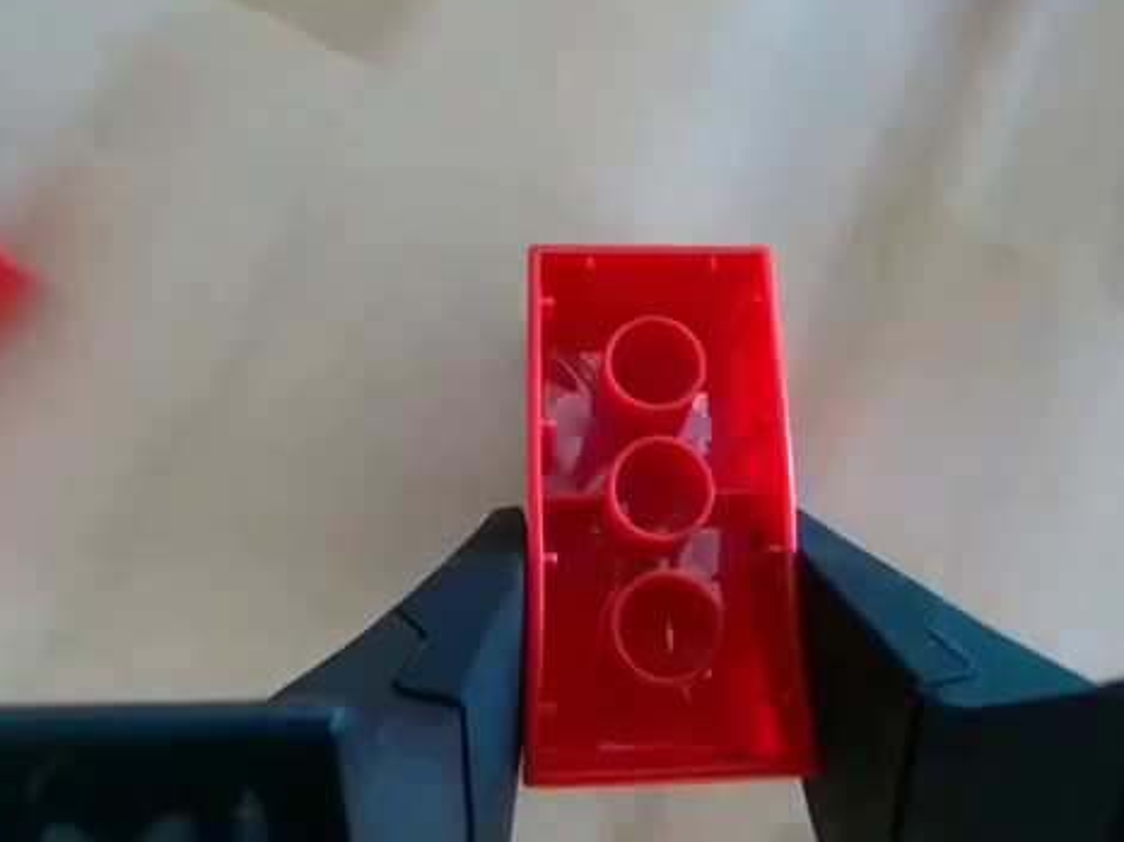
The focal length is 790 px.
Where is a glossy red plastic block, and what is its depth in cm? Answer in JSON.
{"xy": [666, 700], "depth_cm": 8.8}
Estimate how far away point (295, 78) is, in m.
0.130
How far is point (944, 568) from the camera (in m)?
0.121
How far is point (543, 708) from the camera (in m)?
0.084
